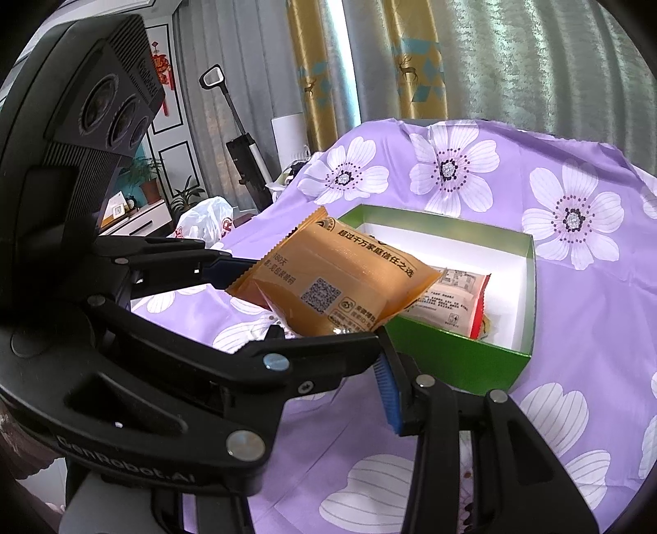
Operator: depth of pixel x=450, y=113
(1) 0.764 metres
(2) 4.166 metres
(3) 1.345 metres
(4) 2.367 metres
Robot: (1) 0.764 metres
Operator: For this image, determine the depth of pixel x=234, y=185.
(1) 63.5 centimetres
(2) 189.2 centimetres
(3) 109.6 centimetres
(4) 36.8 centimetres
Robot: (2) 189.2 centimetres
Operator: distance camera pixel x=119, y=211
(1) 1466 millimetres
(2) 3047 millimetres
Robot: (1) 1466 millimetres
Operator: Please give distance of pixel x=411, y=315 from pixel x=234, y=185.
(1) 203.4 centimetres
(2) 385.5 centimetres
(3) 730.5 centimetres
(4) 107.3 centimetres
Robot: (1) 203.4 centimetres
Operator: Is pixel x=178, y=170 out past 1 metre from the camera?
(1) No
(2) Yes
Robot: (2) Yes
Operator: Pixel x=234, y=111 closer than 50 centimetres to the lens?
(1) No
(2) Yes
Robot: (1) No
